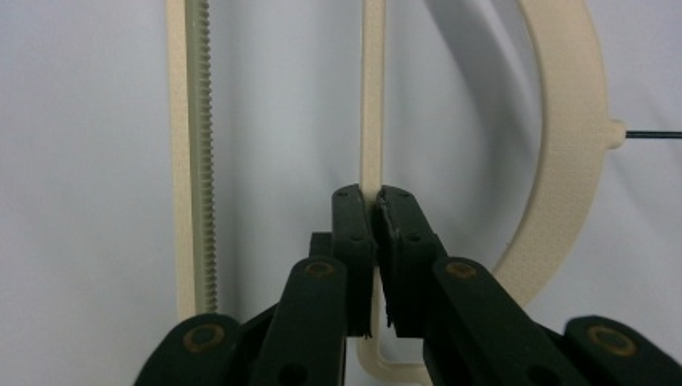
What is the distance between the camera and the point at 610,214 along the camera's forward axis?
0.130 m

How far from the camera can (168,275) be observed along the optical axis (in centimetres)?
12.8

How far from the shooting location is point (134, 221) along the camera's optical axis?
126 millimetres

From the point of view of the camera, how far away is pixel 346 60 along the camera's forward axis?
0.122m

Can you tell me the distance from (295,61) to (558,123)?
8.3cm

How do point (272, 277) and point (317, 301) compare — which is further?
point (272, 277)

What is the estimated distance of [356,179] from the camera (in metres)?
0.126

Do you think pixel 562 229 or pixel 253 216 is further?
pixel 253 216

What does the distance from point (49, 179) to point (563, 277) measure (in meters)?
0.192

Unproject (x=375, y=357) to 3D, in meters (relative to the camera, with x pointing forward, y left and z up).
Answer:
(0.092, -0.009, -0.044)

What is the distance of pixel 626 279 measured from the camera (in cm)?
13.2

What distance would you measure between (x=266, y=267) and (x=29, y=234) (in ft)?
0.283

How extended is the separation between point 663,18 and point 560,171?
0.091 m

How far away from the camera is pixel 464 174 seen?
0.127 m

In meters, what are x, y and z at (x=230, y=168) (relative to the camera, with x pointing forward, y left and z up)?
(0.125, 0.039, 0.009)

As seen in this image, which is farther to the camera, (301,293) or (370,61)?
(370,61)

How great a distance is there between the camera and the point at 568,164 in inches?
3.33
